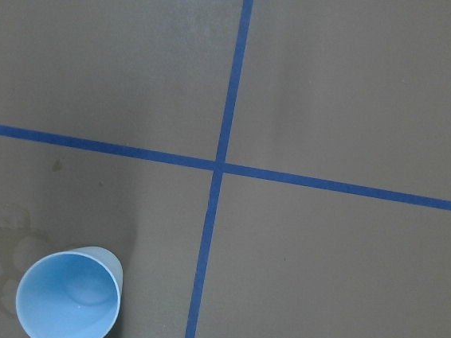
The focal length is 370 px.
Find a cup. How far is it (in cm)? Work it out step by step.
Position in the image: (68, 293)
Edge pixels: (16, 299), (119, 299)
Apparent size = 119 - 16 = 103 px
Real size: about 9.0 cm
Depth = focal length * real size / apparent size = 370 * 9.0 / 103 = 32.3 cm
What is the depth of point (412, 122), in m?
0.382
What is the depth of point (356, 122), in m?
0.377
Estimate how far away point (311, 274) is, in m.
0.376
